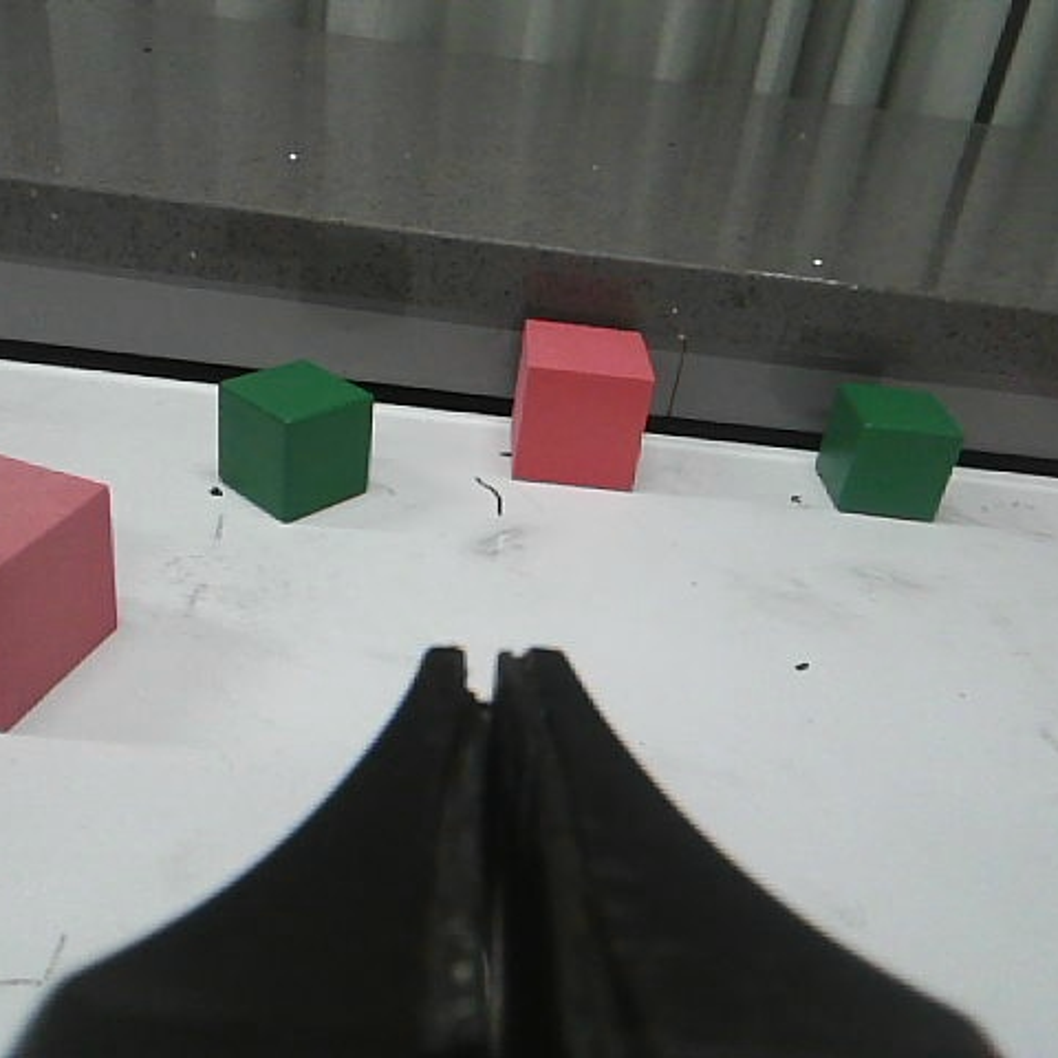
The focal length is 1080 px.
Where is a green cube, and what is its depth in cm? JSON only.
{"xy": [296, 424], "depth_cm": 44.3}
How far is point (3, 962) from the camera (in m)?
0.27
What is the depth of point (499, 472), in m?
0.53
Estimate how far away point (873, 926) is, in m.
0.31
